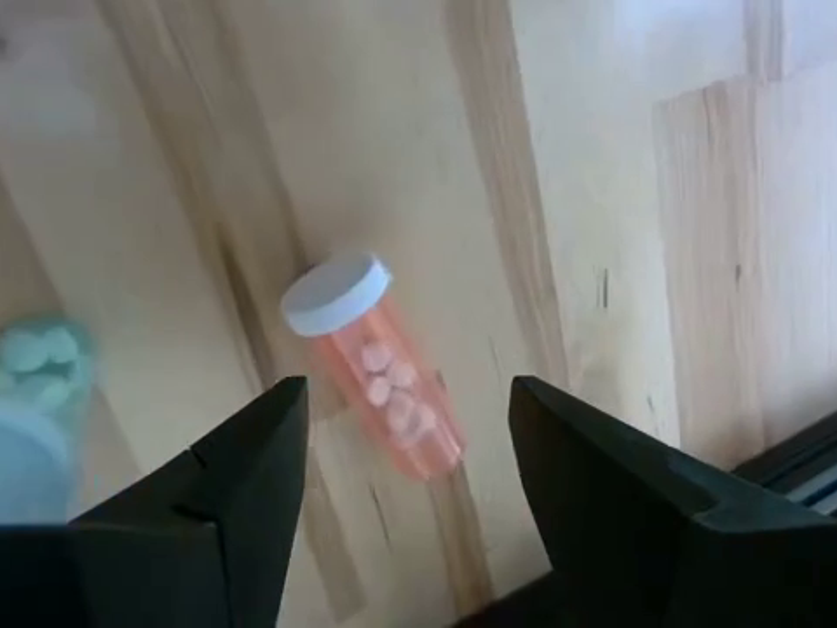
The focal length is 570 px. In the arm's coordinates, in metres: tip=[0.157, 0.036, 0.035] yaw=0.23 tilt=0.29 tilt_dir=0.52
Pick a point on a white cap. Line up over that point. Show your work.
White cap: at (335, 293)
Going straight down, the gripper lands at: (354, 324)
Offset right in the picture ≈ -0.004 m
Offset up in the picture ≈ 0.009 m
Picture right, in the arm's axes = (cos(yaw), sin(yaw)) = (cos(0.23), sin(0.23)) = (0.974, 0.228)
Picture up, in the arm's axes = (-sin(yaw), cos(yaw)) = (-0.228, 0.974)
Move = offset right × picture right + offset up × picture up = -0.004 × (0.974, 0.228) + 0.009 × (-0.228, 0.974) = (-0.006, 0.008) m
Target = tip + move = (0.157, 0.036) + (-0.006, 0.008) = (0.151, 0.044) m
Length of the move = √((-0.006)² + 0.008²) = 0.010 m
Already lined up (within 0.02 m)? 0.010 < 0.02, so yes
